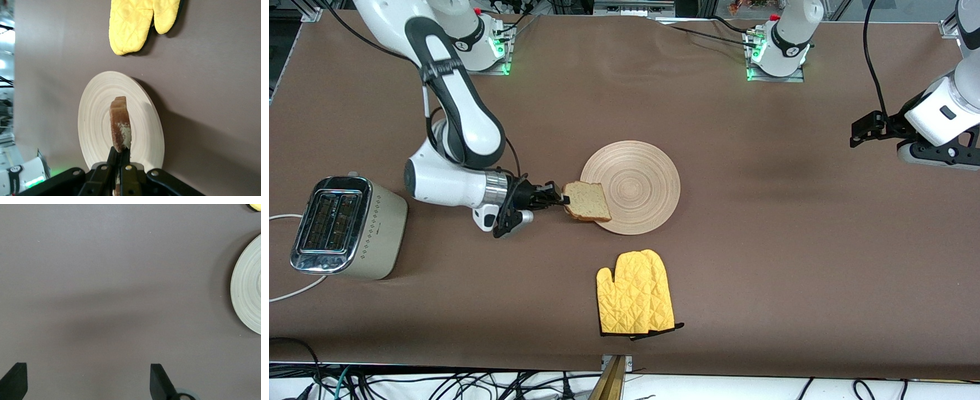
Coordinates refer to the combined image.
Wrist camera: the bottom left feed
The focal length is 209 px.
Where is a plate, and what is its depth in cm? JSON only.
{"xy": [256, 286], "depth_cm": 53.2}
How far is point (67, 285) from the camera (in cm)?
53.5
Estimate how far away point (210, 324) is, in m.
0.57
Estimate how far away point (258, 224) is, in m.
0.52
